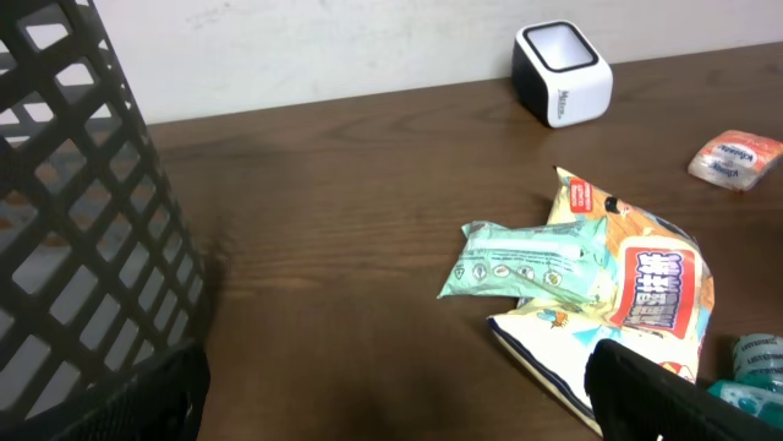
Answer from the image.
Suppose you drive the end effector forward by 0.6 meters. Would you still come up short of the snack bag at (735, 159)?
No
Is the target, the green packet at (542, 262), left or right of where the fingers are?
To bring the tool in line with the green packet at (542, 262), nudge it right.
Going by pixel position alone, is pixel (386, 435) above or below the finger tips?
In the image, pixel (386, 435) is below the finger tips.
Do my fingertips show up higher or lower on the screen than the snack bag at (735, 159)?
The fingertips are lower in the 2D image.
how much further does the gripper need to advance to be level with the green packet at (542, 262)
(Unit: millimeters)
The green packet at (542, 262) lies ahead of the gripper tips, along the gripper axis, by 172 millimeters.
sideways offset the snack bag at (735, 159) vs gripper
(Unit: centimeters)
The left/right gap between the gripper fingers and the snack bag at (735, 159) measures 32.0 centimeters right.
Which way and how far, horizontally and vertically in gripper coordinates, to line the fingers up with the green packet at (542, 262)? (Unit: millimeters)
Aligning the claw with the green packet at (542, 262) in the gripper's frame takes 106 millimeters right and 79 millimeters down.
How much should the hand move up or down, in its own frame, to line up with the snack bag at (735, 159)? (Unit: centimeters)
The up/down offset of the snack bag at (735, 159) from the tool axis, in the tool frame, is 3.8 centimeters down.
